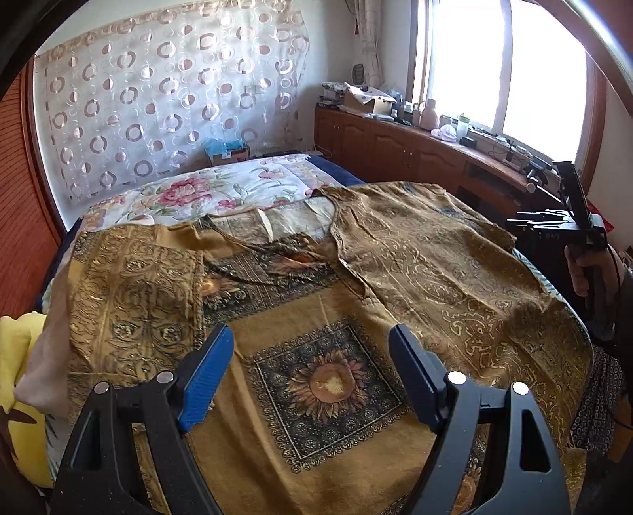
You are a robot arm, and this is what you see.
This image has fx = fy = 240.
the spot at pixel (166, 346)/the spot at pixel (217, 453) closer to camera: the spot at pixel (217, 453)
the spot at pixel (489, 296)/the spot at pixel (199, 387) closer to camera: the spot at pixel (199, 387)
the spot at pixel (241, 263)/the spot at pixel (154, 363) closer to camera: the spot at pixel (154, 363)
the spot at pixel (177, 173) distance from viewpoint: 64.0 in
